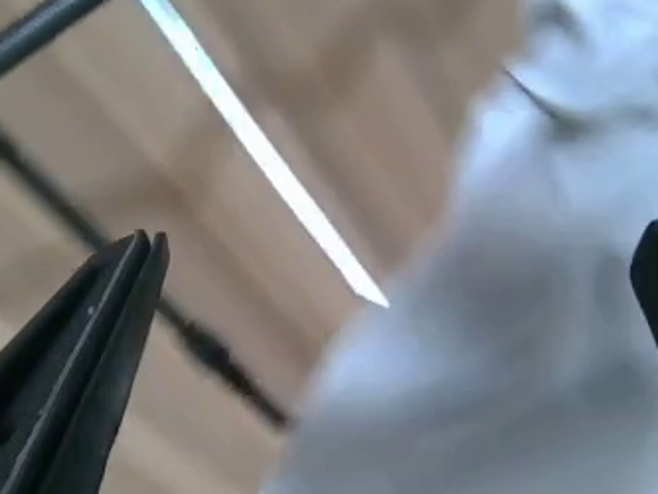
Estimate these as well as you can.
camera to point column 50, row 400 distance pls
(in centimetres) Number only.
10.6

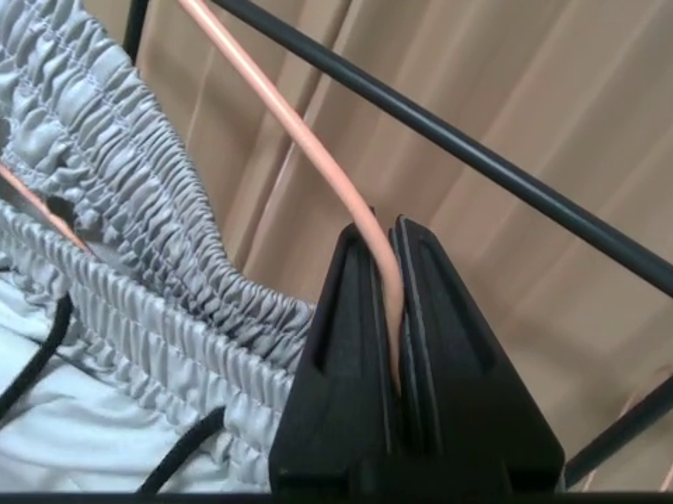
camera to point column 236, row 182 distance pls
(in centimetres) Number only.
87.4

